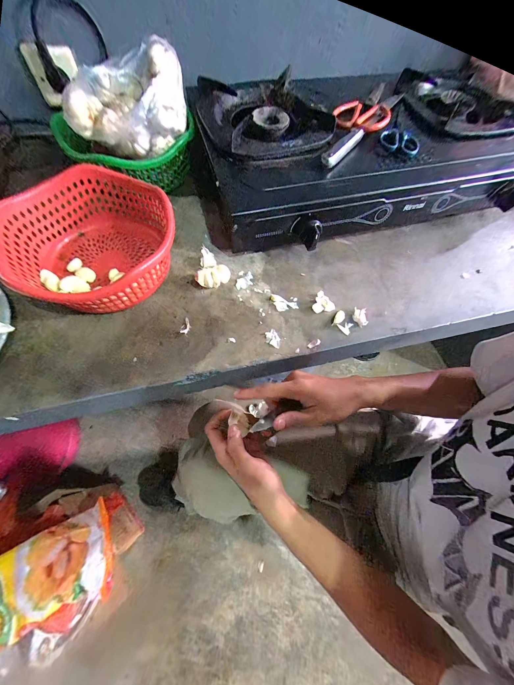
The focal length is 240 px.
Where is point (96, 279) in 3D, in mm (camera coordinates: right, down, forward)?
(-249, -98, 381)

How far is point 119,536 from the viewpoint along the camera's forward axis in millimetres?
737

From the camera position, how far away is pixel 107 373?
330mm

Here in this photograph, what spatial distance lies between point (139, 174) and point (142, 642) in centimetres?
127.0

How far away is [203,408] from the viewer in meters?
0.521

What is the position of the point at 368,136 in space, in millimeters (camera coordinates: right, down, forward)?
(190, -351, 418)

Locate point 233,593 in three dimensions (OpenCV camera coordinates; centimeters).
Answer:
(-7.7, 83.7, 81.7)

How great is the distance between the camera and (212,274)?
37.1 cm

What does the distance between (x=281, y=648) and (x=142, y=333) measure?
3.579 feet

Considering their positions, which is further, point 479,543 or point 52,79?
point 52,79

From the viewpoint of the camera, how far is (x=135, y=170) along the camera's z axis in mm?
402

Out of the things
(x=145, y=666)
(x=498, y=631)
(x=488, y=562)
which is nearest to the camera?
(x=498, y=631)

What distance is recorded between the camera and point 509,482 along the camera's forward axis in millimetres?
246

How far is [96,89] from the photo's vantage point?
0.381 meters

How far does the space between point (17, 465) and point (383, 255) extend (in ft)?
3.599

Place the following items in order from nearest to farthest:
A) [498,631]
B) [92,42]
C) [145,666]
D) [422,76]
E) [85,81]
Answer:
[498,631] → [85,81] → [92,42] → [422,76] → [145,666]

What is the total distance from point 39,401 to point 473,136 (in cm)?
80.4

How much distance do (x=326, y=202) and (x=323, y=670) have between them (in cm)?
128.8

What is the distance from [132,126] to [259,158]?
0.197 m

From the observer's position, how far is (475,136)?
0.438m

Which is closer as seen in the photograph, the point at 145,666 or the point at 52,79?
the point at 52,79

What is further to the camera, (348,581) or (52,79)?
(52,79)

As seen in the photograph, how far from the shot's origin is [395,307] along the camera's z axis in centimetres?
40.1
